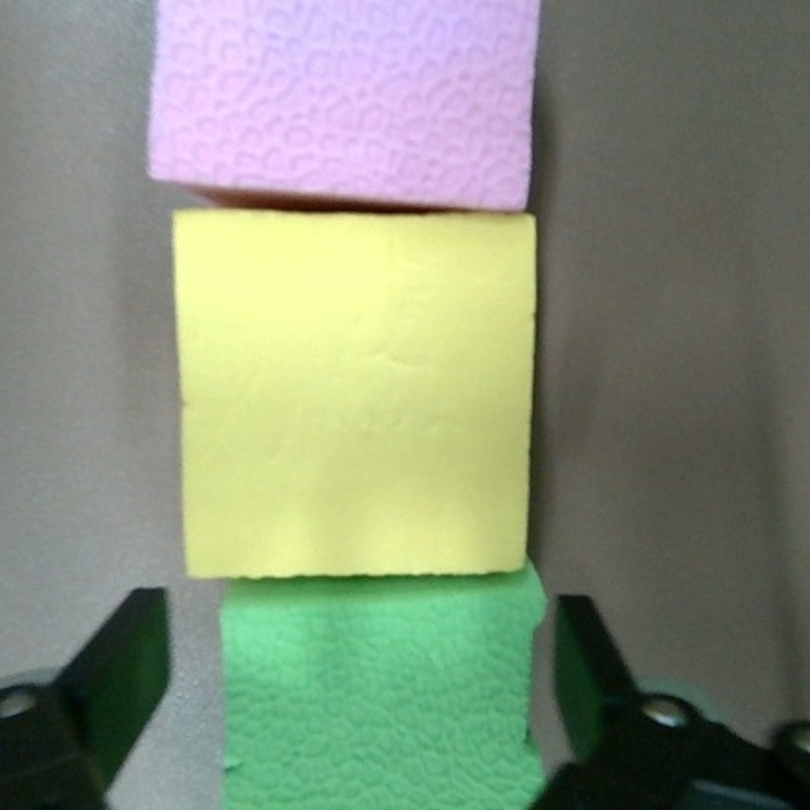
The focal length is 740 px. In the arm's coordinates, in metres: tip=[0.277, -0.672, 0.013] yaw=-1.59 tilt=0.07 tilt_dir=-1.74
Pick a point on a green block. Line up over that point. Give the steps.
Green block: pixel (375, 698)
Spot straight below the gripper: (362, 640)
Error right in the image ≈ 0.002 m
Error up in the image ≈ 0.006 m (as if seen from straight overhead; perspective puts the point's pixel below the landing spot)
Image right, in the arm's axes = (cos(yaw), sin(yaw)) = (cos(-1.59), sin(-1.59)) = (-0.019, -1.000)
Image up, in the arm's axes = (-sin(yaw), cos(yaw)) = (1.000, -0.019)
Move = error right × image right + error up × image up = 0.002 × (-0.019, -1.000) + 0.006 × (1.000, -0.019) = (0.006, -0.002) m
New position = tip + move = (0.277, -0.672) + (0.006, -0.002) = (0.283, -0.674) m
Length of the move = √(0.006² + (-0.002)²) = 0.006 m
Lined up already (within 0.02 m)? 0.006 < 0.02, so yes
